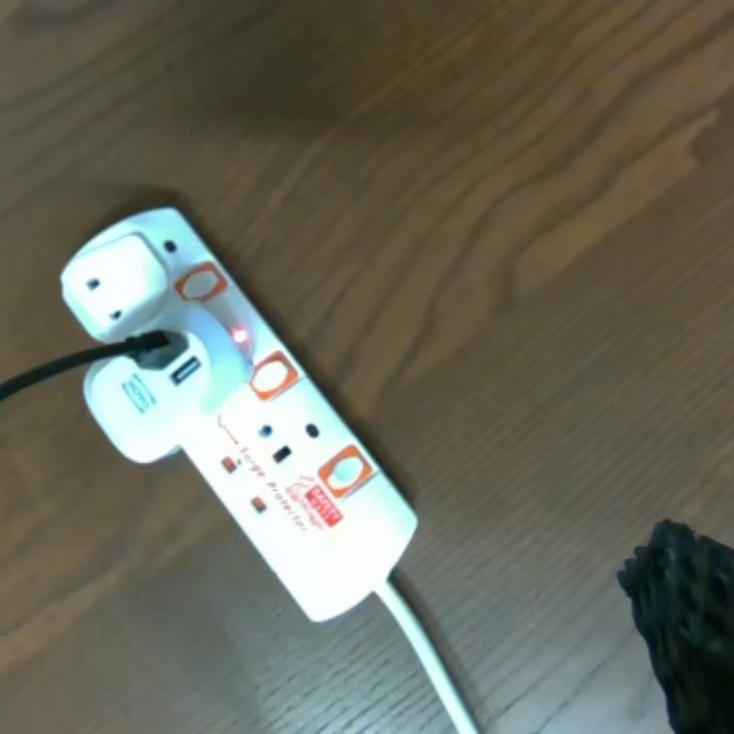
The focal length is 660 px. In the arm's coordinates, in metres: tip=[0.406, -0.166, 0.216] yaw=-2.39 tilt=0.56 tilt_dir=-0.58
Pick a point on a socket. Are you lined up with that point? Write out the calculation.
Socket: at (245, 416)
Spot straight below the gripper: (348, 493)
Gap right in the image ≈ -0.046 m
Gap up in the image ≈ 0.034 m
Image right, in the arm's axes = (cos(yaw), sin(yaw)) = (cos(-2.39), sin(-2.39)) = (-0.731, -0.683)
Image up, in the arm's axes = (-sin(yaw), cos(yaw)) = (0.683, -0.731)
Move = gap right × image right + gap up × image up = -0.046 × (-0.731, -0.683) + 0.034 × (0.683, -0.731) = (0.057, 0.007) m
New position = tip + move = (0.406, -0.166) + (0.057, 0.007) = (0.463, -0.159) m
Length of the move = √(0.057² + 0.007²) = 0.057 m
Lined up (within 0.02 m)? 0.057 ≥ 0.02, so no
